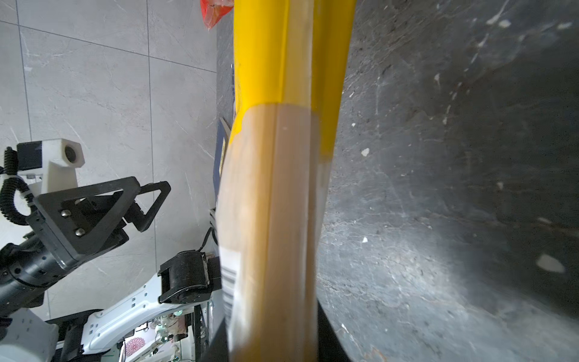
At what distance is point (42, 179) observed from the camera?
0.232 meters

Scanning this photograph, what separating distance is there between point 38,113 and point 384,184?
76.9 centimetres

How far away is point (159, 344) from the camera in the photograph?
1068 mm

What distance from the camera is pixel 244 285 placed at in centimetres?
6.4

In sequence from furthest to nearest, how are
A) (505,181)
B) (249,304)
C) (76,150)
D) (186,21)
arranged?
1. (186,21)
2. (76,150)
3. (505,181)
4. (249,304)

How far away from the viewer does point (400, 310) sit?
15.4 cm

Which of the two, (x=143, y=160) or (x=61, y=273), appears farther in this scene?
(x=143, y=160)

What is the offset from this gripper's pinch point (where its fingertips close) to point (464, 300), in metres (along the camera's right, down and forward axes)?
(0.113, 0.016, 0.027)

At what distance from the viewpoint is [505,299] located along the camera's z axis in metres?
0.106

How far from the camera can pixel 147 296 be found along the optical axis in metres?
0.380

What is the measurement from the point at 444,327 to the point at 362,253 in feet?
0.217

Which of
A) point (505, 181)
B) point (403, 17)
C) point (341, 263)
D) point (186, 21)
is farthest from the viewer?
point (186, 21)

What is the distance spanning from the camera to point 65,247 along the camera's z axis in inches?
7.37

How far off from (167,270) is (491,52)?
486 mm

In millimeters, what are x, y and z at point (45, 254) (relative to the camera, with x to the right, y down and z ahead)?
(-250, 74, 218)

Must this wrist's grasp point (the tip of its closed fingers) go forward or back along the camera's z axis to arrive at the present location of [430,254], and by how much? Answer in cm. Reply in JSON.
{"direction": "forward", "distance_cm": 4.1}

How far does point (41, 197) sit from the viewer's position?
0.611 ft

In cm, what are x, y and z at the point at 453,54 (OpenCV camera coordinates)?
(10.6, -7.1, 12.2)

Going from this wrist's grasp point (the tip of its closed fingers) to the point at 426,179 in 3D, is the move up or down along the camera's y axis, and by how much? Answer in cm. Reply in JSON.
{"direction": "up", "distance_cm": 5.2}

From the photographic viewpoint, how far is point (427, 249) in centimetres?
13.7

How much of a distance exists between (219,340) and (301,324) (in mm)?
26

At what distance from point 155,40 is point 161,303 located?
2.131 ft

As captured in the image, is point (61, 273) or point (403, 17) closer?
point (403, 17)

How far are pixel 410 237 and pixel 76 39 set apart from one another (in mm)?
803

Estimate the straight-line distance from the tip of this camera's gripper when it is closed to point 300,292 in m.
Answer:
0.036

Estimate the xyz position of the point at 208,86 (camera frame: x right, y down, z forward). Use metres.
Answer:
(-0.230, -0.297, 0.679)

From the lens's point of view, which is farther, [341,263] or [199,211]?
[199,211]
